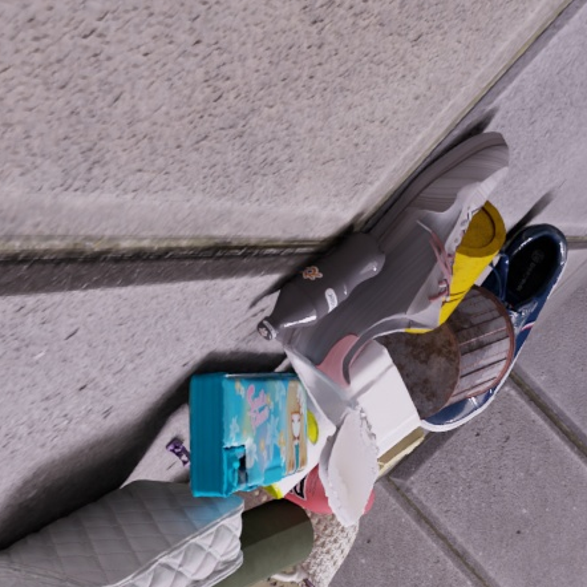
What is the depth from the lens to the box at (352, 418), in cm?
101.6
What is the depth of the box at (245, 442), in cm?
99.6
